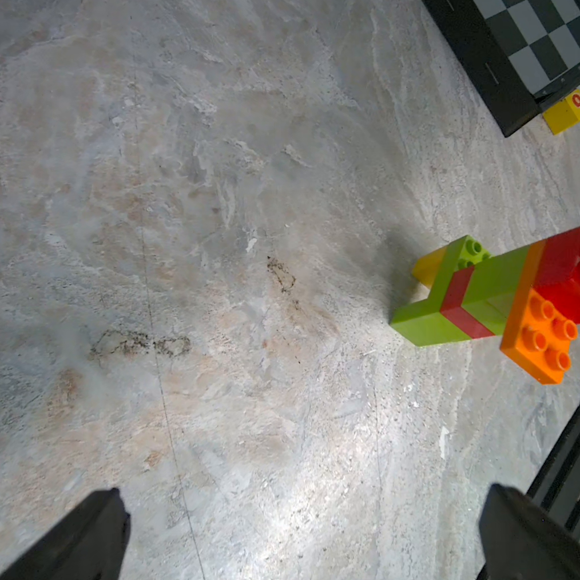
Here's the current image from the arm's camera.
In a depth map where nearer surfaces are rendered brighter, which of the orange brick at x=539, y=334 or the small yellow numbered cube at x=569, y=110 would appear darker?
the small yellow numbered cube
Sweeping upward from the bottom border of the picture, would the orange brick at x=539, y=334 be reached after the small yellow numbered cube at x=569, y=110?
no
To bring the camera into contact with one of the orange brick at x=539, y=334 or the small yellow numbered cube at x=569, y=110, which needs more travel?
the small yellow numbered cube
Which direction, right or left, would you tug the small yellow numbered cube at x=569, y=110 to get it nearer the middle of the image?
left
